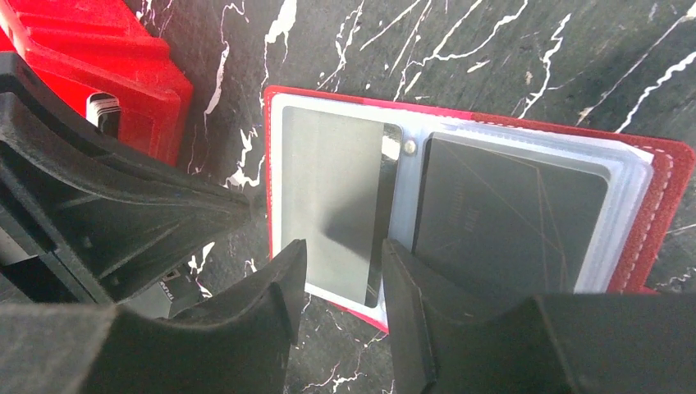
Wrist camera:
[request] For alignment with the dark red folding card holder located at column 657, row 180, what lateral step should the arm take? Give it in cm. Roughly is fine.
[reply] right 8 cm
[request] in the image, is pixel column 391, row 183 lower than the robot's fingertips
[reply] no
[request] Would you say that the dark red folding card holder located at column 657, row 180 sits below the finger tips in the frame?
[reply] no
